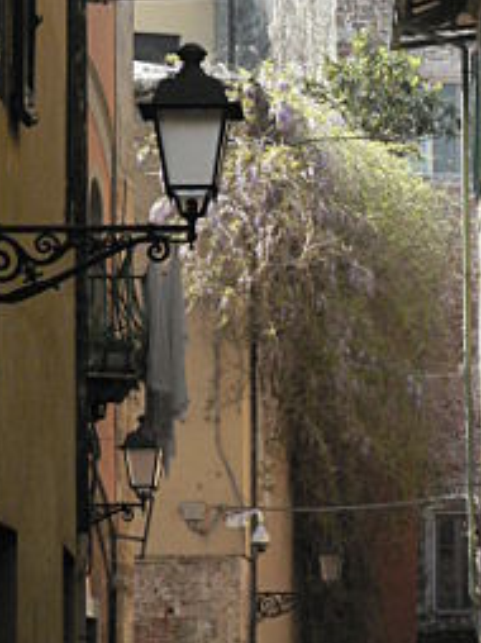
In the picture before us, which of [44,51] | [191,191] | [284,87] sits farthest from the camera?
[284,87]

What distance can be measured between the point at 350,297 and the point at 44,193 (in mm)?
24331

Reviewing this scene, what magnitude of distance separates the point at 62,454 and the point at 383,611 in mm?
27010

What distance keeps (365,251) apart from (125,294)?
17475mm

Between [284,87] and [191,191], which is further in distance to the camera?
[284,87]

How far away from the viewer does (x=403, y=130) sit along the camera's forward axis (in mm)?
47284

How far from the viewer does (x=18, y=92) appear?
12390mm

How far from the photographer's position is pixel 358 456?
130ft

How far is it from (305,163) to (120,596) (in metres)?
13.0

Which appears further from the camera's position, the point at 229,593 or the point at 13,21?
the point at 229,593

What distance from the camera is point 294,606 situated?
4101 cm

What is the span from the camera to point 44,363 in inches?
568

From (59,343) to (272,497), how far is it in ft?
75.2

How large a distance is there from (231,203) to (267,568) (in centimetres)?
460

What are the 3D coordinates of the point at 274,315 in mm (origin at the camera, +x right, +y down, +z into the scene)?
(427, -79, 37885)

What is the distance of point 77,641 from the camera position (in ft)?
57.0

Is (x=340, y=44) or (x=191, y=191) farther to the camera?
(x=340, y=44)

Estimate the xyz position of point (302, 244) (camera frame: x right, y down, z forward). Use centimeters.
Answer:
(78, -97, 3799)

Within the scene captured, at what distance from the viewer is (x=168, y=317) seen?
20.1 metres

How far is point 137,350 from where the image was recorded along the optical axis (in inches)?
758

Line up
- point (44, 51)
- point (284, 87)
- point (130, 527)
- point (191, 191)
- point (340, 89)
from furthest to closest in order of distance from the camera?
point (340, 89) > point (284, 87) > point (130, 527) > point (44, 51) > point (191, 191)

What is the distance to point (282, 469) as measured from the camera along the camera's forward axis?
38810mm

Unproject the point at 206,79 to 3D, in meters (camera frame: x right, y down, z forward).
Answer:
(-0.13, -0.89, 11.18)
